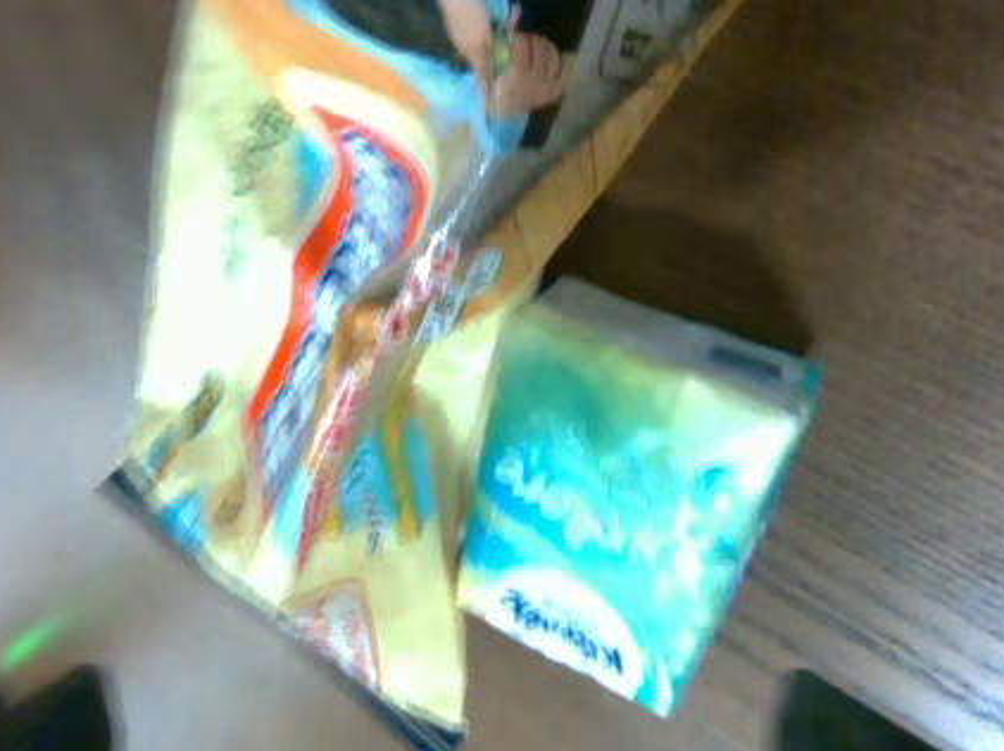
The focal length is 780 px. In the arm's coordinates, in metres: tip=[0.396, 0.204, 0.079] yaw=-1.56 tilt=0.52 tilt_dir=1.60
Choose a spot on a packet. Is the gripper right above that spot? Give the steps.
Packet: at (650, 412)
Where the gripper would land: (601, 498)
Offset right in the image ~ 0.006 m
Offset up in the image ~ 0.018 m
Image right, in the arm's axes = (cos(yaw), sin(yaw)) = (cos(-1.56), sin(-1.56)) = (0.011, -1.000)
Image up, in the arm's axes = (-sin(yaw), cos(yaw)) = (1.000, 0.011)
Move = offset right * image right + offset up * image up = 0.006 * (0.011, -1.000) + 0.018 * (1.000, 0.011) = (0.018, -0.006) m
Goal = tip + move = (0.396, 0.204) + (0.018, -0.006) = (0.414, 0.198) m
Distance to move = sqrt(0.018**2 + (-0.006)**2) = 0.019 m
Lined up (within 0.02 m)? 0.019 < 0.02, so yes
